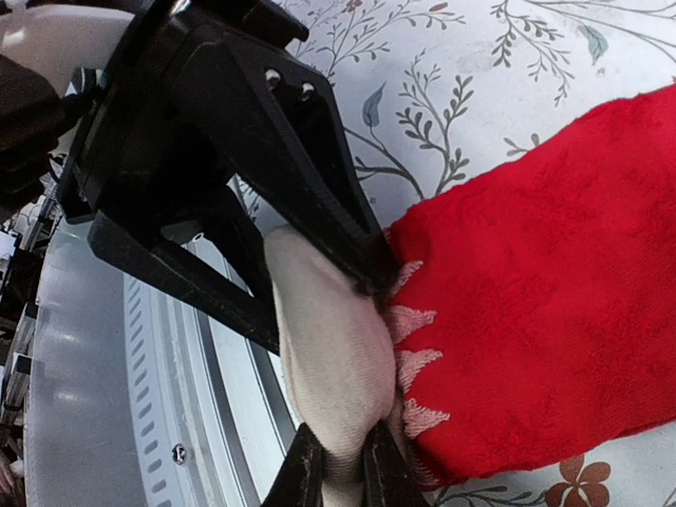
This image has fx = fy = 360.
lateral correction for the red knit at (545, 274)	Right.
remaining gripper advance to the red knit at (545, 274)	6 millimetres.
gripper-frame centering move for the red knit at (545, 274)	Right 49 millimetres / up 49 millimetres.
